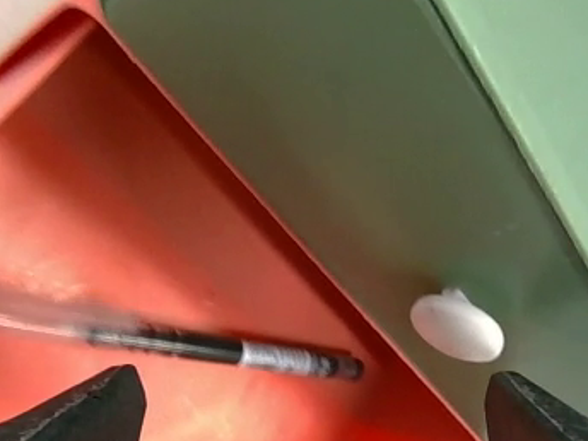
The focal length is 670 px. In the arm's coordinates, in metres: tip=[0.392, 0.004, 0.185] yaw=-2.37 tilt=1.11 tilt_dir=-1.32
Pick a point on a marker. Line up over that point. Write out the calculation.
Marker: pixel (88, 323)
Spot straight below the gripper: (125, 363)
Error right in the image ~ -0.013 m
Error up in the image ~ 0.013 m
Image right, in the arm's axes = (cos(yaw), sin(yaw)) = (cos(-2.37), sin(-2.37)) = (-0.717, -0.697)
Image up, in the arm's axes = (-sin(yaw), cos(yaw)) = (0.697, -0.717)
Move = error right * image right + error up * image up = -0.013 * (-0.717, -0.697) + 0.013 * (0.697, -0.717) = (0.018, 0.000) m
Goal = tip + move = (0.392, 0.004) + (0.018, 0.000) = (0.410, 0.004) m
Distance to move = sqrt(0.018**2 + 0.000**2) = 0.018 m
Lined up before moving (within 0.02 m)? 0.018 < 0.02, so yes
